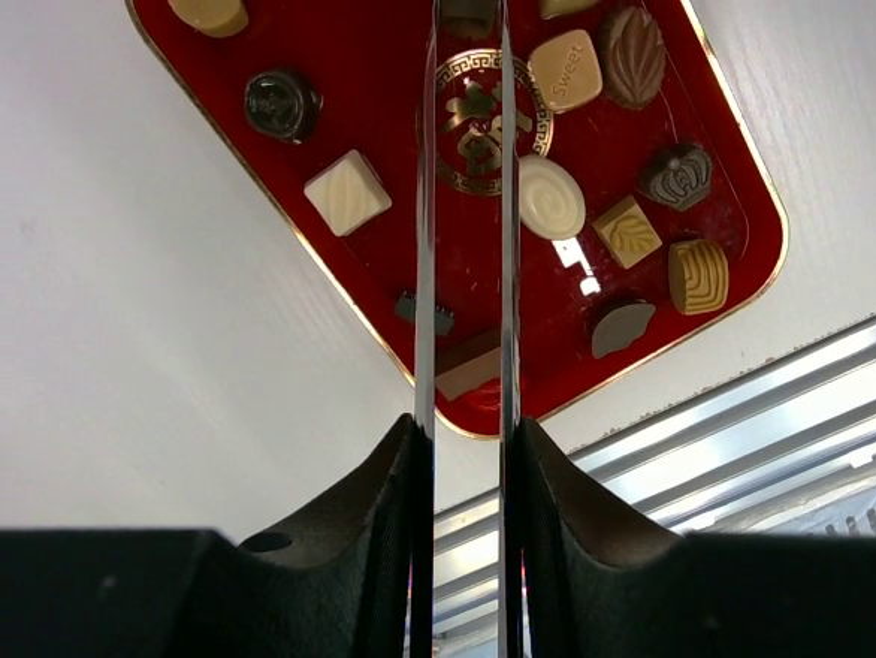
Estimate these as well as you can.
What's the depth of the chocolate @ column 633, row 45 in this frame in cm? about 20.9 cm
What distance is the round white swirl from the robot's fingertips in cm? about 12.3 cm
Before grasping the chocolate @ column 633, row 45, should you move the gripper right? Yes or no? yes
Check whether the end effector's approach axis comes within 3.7 cm of the red tray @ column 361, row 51. Yes or no? no
Tool tip moves 10 cm along its heading. Still short of the red tray afterwards? Yes or no? yes
